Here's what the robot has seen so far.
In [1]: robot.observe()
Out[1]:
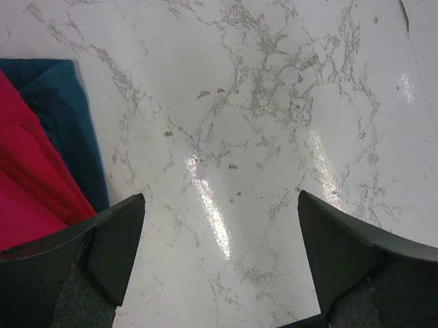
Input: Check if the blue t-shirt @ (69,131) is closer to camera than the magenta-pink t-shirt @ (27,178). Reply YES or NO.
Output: NO
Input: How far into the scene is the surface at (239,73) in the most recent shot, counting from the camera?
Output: approximately 30.9 centimetres
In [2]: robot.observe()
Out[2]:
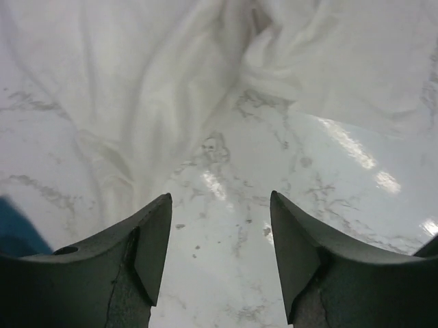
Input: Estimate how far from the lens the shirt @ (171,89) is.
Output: approximately 30.1 centimetres
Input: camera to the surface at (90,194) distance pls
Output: approximately 32.5 centimetres
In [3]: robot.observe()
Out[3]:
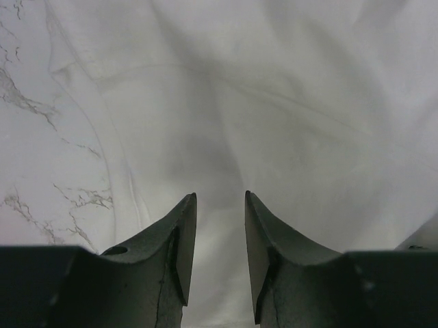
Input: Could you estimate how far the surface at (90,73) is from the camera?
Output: approximately 15.4 centimetres
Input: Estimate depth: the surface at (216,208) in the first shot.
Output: approximately 32.8 centimetres
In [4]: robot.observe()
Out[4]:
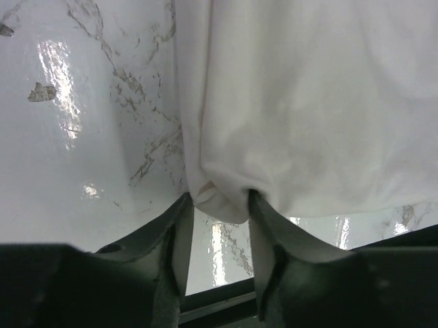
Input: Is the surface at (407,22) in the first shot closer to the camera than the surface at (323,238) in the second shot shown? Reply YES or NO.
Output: NO
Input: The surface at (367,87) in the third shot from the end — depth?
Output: approximately 28.7 centimetres
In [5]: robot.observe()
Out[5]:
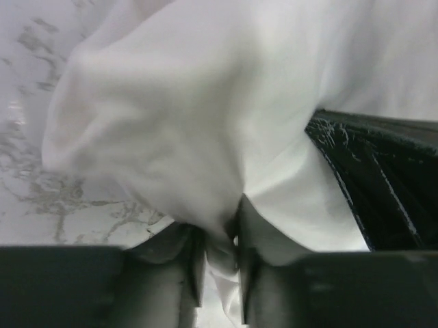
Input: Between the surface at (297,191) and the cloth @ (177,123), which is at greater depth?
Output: the surface at (297,191)
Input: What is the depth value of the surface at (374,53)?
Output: approximately 15.0 centimetres
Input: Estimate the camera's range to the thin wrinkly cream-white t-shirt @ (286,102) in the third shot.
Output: approximately 15.1 centimetres
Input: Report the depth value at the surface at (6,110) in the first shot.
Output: approximately 23.8 centimetres
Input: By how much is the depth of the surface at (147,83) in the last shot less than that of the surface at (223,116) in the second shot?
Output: 20.1 centimetres
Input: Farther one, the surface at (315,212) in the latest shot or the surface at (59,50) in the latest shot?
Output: the surface at (315,212) in the latest shot
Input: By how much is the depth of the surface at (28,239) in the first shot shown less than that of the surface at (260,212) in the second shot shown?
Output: 7.3 centimetres
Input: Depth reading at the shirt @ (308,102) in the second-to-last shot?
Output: approximately 14.0 centimetres
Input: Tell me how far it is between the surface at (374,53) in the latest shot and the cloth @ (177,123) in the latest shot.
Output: approximately 12.0 centimetres
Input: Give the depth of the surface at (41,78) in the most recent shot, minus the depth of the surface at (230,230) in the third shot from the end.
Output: -8.0 centimetres
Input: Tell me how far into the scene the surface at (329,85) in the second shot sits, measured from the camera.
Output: approximately 28.9 centimetres
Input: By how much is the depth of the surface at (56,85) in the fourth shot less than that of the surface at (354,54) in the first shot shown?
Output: 19.1 centimetres
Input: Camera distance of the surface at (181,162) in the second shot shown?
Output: approximately 31.2 centimetres
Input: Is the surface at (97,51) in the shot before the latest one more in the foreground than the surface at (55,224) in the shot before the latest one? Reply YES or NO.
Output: YES
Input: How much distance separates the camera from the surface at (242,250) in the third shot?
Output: approximately 17.9 centimetres
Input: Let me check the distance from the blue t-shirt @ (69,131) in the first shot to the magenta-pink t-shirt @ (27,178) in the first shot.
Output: approximately 8.1 centimetres
